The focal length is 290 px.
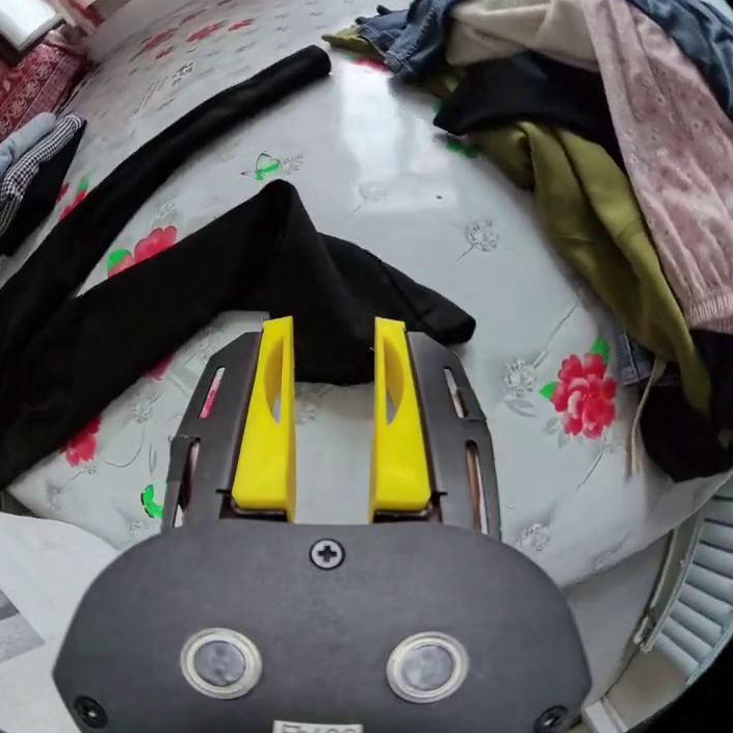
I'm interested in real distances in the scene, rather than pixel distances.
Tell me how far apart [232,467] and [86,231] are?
0.499 meters

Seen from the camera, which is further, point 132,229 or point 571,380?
point 132,229

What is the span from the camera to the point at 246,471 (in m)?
0.065

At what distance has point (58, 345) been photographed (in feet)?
0.814

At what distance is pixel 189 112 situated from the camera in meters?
0.296

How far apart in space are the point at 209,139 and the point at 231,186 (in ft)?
0.423

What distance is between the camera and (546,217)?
240mm

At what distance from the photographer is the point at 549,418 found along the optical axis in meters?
0.238

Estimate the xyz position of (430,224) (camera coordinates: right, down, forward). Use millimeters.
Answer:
(68, -137, 266)

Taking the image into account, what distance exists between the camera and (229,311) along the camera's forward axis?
0.265 metres

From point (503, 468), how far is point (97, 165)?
86.2cm

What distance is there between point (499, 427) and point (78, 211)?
63.5 centimetres

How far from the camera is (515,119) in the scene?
0.692 feet

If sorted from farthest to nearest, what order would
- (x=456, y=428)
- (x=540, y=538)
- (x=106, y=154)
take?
1. (x=106, y=154)
2. (x=540, y=538)
3. (x=456, y=428)

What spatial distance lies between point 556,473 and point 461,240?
9.11 inches

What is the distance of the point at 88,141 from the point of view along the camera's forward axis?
0.380 m

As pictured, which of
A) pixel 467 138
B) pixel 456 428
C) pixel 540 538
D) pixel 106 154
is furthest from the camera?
pixel 106 154

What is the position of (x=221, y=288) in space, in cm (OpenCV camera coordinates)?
(-13.8, -7.3, 25.1)

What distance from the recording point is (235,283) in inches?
9.89

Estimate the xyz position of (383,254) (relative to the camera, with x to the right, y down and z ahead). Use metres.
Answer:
(0.018, -0.105, 0.264)

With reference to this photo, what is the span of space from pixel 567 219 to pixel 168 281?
40.2 centimetres

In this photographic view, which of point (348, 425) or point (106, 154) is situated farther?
point (106, 154)

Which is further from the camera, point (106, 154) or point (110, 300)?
point (106, 154)
